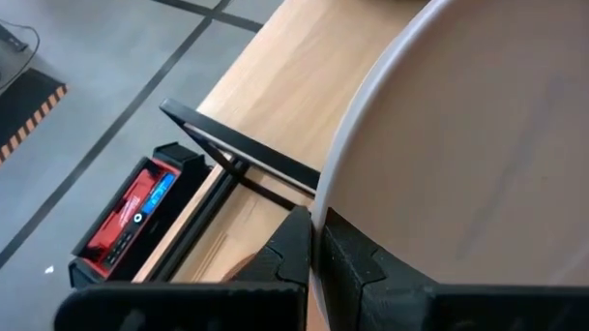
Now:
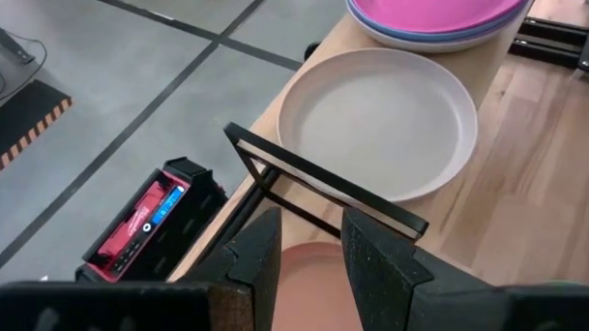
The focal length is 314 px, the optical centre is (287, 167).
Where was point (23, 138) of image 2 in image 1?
[21, 129]
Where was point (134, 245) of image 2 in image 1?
[126, 236]
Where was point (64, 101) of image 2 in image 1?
[59, 88]
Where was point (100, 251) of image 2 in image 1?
[90, 244]
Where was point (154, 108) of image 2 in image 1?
[149, 91]
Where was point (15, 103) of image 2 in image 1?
[12, 93]
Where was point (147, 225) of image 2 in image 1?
[138, 216]
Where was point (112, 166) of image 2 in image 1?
[110, 154]
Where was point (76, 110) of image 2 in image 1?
[72, 97]
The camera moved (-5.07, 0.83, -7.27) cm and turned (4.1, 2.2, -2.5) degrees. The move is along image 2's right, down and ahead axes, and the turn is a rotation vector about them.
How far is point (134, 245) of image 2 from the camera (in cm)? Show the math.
Same point in image 1: (126, 236)
Lens distortion: small
Corrected for the turn = (126, 236) rotated by (-4.1, -2.2, 2.5) degrees = (104, 254)
Parallax in x = 104 - 134 = -30 px
Pixels from centre = 104 - 287 = -183 px
Depth = (focal length * move right - pixels from centre * move ahead) / parallax = (314 * (-5.07) - (-183) * (-7.27)) / (-30) = (-1591.98 - 1330.41) / (-30) = -2922.39 / (-30) = 97.4 cm
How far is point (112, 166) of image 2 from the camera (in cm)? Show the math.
Same point in image 1: (110, 154)
Lens distortion: small
Corrected for the turn = (110, 154) rotated by (-4.1, -2.2, 2.5) degrees = (94, 168)
Parallax in x = 94 - 112 = -18 px
Pixels from centre = 94 - 287 = -193 px
Depth = (focal length * move right - pixels from centre * move ahead) / parallax = (314 * (-5.07) - (-193) * (-7.27)) / (-18) = (-1591.98 - 1403.11) / (-18) = -2995.09 / (-18) = 166.4 cm
